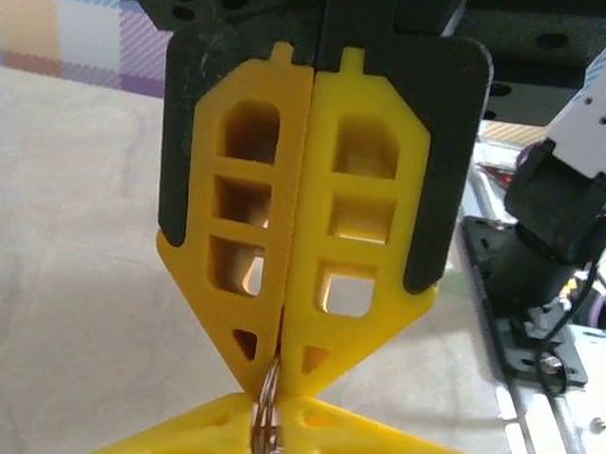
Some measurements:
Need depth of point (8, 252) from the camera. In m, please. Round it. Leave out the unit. 0.39
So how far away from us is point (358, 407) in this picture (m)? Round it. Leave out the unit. 0.36
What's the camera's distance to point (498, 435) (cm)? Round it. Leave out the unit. 36
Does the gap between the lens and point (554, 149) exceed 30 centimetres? Yes.
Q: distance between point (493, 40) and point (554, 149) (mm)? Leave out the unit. 331
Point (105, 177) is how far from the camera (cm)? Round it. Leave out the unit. 49
